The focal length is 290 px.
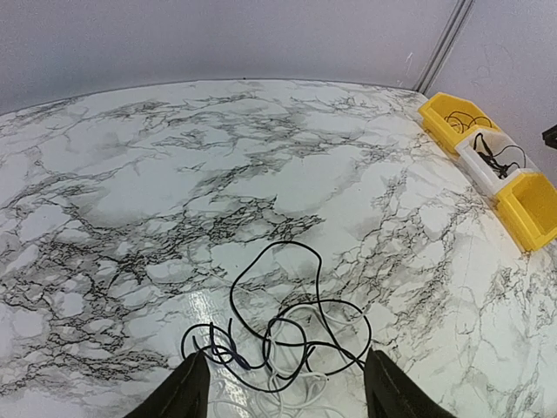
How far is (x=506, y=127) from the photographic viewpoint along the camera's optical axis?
574 millimetres

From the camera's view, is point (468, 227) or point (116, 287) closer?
point (116, 287)

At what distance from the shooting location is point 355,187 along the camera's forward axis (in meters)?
0.36

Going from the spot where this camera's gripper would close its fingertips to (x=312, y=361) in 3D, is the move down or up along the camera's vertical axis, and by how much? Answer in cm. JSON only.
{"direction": "down", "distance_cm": 6.2}

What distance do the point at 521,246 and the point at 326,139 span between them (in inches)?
14.95

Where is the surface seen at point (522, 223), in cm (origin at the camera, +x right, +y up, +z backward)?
(39.1, -1.4, -37.2)

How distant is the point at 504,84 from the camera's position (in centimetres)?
54.4

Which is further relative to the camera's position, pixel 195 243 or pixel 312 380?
pixel 195 243

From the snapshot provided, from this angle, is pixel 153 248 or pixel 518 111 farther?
pixel 518 111

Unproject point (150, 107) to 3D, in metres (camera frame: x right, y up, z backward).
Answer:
(-0.189, 0.152, -0.369)

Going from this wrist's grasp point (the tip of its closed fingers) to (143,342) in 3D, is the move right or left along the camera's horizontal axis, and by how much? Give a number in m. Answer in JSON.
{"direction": "left", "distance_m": 0.106}

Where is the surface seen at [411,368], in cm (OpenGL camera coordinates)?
(11.4, -13.8, -22.2)

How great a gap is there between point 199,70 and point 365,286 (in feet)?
1.43

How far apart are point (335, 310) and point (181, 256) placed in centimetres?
14.2

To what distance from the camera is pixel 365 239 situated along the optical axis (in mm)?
308

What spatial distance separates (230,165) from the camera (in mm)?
329

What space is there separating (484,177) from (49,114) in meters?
0.70

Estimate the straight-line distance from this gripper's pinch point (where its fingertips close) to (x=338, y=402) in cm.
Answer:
14.1

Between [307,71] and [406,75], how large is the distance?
32.9 centimetres

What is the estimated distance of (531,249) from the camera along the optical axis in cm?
36.3

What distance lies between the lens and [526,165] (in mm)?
467

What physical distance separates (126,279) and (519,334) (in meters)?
0.44

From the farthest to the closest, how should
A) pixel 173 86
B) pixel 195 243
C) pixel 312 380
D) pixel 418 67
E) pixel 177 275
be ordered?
pixel 418 67, pixel 173 86, pixel 195 243, pixel 177 275, pixel 312 380

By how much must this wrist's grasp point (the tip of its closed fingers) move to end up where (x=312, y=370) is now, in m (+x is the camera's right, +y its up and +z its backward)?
(0.021, -0.068, -0.113)

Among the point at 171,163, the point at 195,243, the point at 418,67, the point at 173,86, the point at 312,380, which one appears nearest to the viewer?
the point at 312,380

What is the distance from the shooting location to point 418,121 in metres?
0.57

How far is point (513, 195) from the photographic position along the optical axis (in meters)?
0.43
